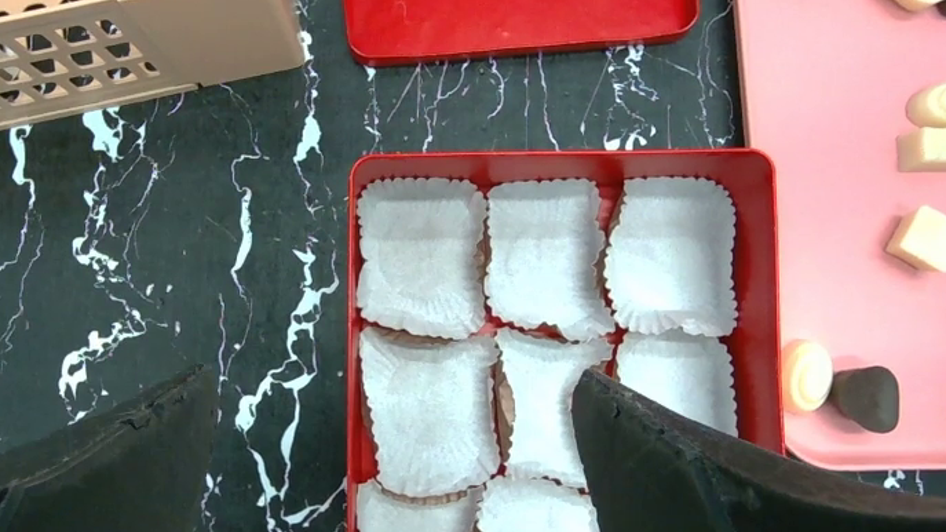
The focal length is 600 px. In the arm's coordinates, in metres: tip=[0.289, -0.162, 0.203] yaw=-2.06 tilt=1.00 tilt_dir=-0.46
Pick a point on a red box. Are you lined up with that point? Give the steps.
Red box: pixel (740, 167)
Going straight down, the gripper lands at: (411, 383)
Error right in the image ~ 0.160 m
Error up in the image ~ 0.103 m
Image right, in the arm's axes = (cos(yaw), sin(yaw)) = (cos(-2.06), sin(-2.06)) = (-0.470, -0.883)
Image up, in the arm's axes = (-sin(yaw), cos(yaw)) = (0.883, -0.470)
Move = error right * image right + error up * image up = 0.160 * (-0.470, -0.883) + 0.103 * (0.883, -0.470) = (0.016, -0.190) m
New position = tip + move = (0.289, -0.162) + (0.016, -0.190) = (0.305, -0.352) m
Length of the move = sqrt(0.016**2 + (-0.190)**2) = 0.191 m
Lined up (within 0.02 m)? 0.191 >= 0.02, so no
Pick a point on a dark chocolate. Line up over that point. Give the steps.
Dark chocolate: pixel (865, 387)
Going straight down, the gripper lands at: (411, 383)
Error right in the image ~ 0.229 m
Error up in the image ~ -0.003 m
Image right, in the arm's axes = (cos(yaw), sin(yaw)) = (cos(-2.06), sin(-2.06)) = (-0.470, -0.883)
Image up, in the arm's axes = (-sin(yaw), cos(yaw)) = (0.883, -0.470)
Move = error right * image right + error up * image up = 0.229 * (-0.470, -0.883) + (-0.003) * (0.883, -0.470) = (-0.110, -0.201) m
New position = tip + move = (0.289, -0.162) + (-0.110, -0.201) = (0.179, -0.363) m
Length of the move = sqrt((-0.110)**2 + (-0.201)**2) = 0.229 m
Lined up before moving (within 0.02 m)? 0.229 >= 0.02, so no
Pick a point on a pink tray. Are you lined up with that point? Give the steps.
Pink tray: pixel (840, 54)
Going straight down, the gripper lands at: (411, 383)
Error right in the image ~ 0.242 m
Error up in the image ~ 0.183 m
Image right, in the arm's axes = (cos(yaw), sin(yaw)) = (cos(-2.06), sin(-2.06)) = (-0.470, -0.883)
Image up, in the arm's axes = (-sin(yaw), cos(yaw)) = (0.883, -0.470)
Move = error right * image right + error up * image up = 0.242 * (-0.470, -0.883) + 0.183 * (0.883, -0.470) = (0.048, -0.300) m
New position = tip + move = (0.289, -0.162) + (0.048, -0.300) = (0.337, -0.462) m
Length of the move = sqrt(0.048**2 + (-0.300)**2) = 0.304 m
Lined up (within 0.02 m)? 0.304 >= 0.02, so no
